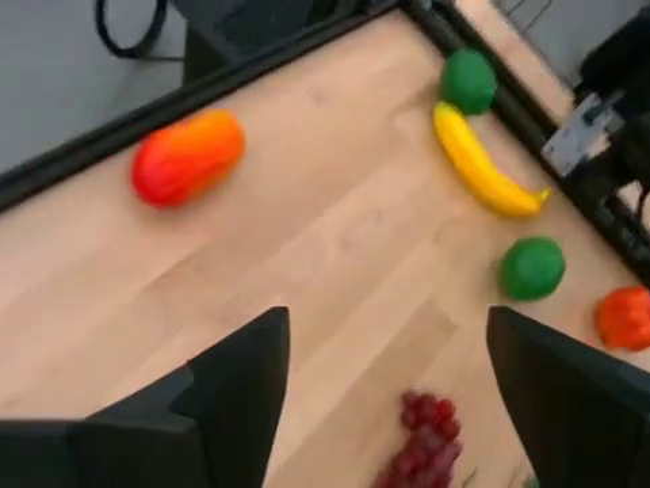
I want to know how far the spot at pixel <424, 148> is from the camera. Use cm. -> 53.2
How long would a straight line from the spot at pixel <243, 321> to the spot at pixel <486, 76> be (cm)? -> 41.0
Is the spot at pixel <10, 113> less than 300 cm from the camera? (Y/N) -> Y
